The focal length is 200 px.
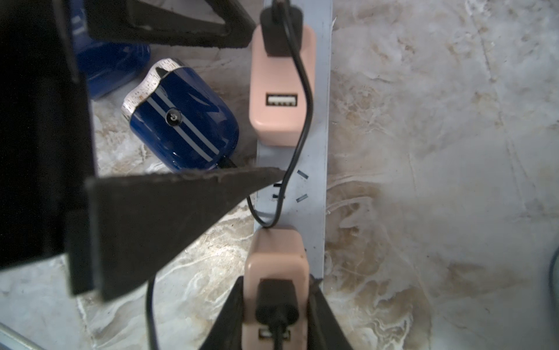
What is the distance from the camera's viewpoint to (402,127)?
0.145 m

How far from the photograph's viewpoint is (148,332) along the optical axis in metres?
0.150

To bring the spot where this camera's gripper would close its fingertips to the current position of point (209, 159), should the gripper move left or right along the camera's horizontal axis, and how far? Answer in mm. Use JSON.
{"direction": "left", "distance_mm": 41}

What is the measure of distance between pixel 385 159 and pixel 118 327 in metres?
0.236

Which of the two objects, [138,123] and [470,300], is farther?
[470,300]

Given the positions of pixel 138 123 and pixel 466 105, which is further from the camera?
pixel 466 105

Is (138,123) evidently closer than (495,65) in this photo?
Yes

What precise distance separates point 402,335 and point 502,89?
183 mm

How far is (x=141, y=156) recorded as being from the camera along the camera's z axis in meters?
0.153

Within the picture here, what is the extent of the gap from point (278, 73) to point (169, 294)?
0.164 meters

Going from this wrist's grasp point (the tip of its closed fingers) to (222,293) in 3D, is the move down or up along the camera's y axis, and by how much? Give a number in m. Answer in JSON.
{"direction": "down", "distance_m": 0.034}

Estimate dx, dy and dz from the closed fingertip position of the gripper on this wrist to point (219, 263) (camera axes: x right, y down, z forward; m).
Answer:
(-0.043, 0.013, 0.053)

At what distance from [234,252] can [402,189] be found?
13.3 cm

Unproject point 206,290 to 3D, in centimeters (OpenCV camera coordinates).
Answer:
(-5.2, 8.3, 14.8)

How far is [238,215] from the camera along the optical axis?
0.149 metres

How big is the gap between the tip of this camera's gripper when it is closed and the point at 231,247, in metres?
0.063

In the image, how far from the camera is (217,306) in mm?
148

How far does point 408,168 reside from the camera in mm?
145

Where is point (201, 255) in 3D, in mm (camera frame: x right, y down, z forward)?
(-56, 58, 149)

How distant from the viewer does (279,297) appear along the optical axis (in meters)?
0.067

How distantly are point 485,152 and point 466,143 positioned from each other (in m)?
0.014

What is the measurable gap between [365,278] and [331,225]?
4.4cm

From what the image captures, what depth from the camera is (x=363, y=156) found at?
0.479 ft

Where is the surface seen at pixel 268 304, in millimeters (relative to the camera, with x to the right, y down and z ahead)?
(-2, 40, 65)

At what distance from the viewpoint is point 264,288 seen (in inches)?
2.77
